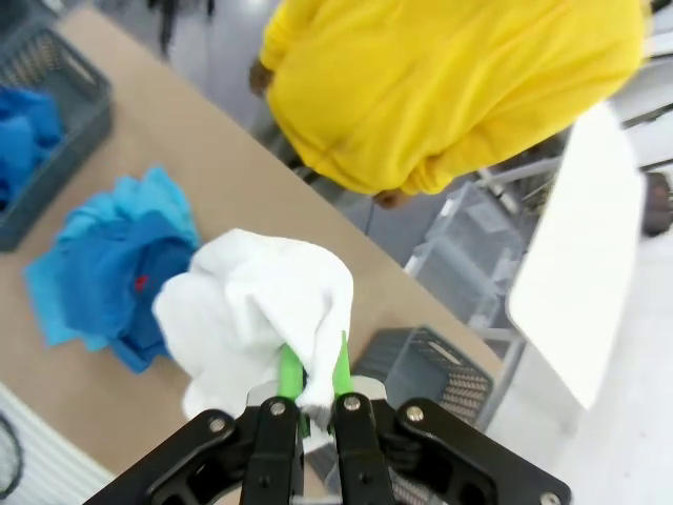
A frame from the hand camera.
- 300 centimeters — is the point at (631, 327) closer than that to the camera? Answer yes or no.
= yes
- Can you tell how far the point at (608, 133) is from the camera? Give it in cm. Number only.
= 121.6
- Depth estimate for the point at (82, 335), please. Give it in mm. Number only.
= 473
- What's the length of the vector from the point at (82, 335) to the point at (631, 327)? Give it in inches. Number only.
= 82.4
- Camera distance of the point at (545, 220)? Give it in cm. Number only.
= 94.6
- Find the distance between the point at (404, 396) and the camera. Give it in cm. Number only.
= 69.6
